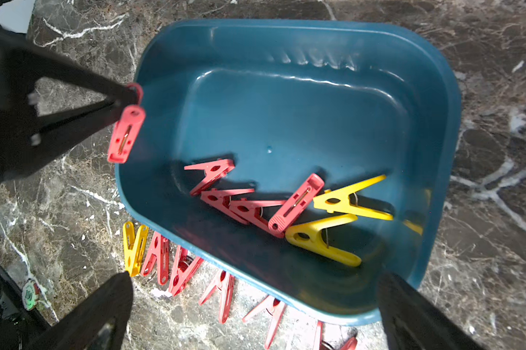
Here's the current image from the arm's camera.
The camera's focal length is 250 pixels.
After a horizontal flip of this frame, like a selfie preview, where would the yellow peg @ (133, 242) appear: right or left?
Right.

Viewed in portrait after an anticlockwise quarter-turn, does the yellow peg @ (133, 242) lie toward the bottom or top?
Bottom.

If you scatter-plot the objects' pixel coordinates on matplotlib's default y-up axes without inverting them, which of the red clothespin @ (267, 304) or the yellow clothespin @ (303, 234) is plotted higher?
The red clothespin.

